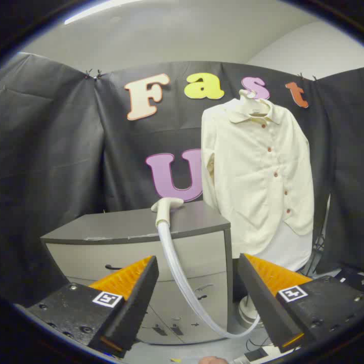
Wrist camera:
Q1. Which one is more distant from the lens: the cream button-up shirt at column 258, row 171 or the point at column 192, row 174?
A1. the point at column 192, row 174

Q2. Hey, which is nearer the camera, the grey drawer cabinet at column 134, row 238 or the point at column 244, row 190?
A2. the grey drawer cabinet at column 134, row 238

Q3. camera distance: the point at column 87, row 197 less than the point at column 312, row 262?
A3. yes

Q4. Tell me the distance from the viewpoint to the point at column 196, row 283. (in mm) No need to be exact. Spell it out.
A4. four hundred fourteen millimetres

